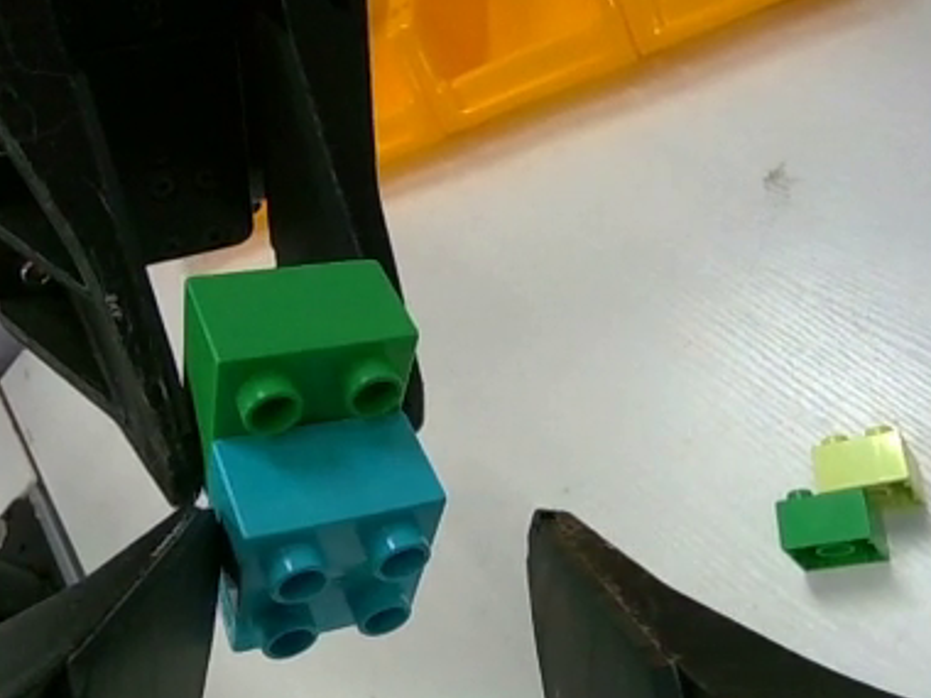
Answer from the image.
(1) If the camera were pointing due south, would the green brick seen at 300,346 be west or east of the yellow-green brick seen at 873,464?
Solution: east
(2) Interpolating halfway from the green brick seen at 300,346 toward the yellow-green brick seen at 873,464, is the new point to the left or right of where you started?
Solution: right
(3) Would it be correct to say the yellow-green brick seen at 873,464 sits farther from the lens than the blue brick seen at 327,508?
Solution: yes
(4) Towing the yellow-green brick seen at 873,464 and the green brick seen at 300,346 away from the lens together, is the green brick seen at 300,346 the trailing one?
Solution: yes
